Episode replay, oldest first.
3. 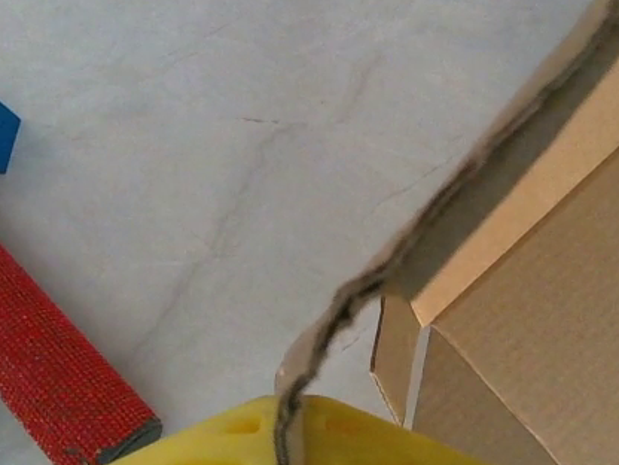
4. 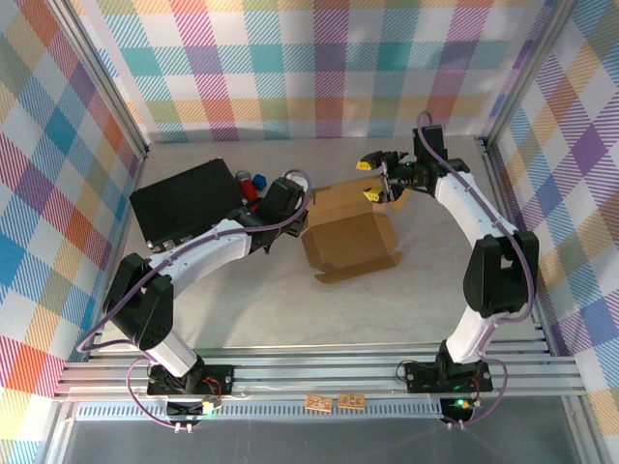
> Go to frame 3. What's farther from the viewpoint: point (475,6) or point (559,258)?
Point (475,6).
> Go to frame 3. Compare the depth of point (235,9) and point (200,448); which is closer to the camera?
Point (200,448).
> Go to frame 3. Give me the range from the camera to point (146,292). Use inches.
10.3 inches.
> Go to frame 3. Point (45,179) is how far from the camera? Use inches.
11.2 inches.
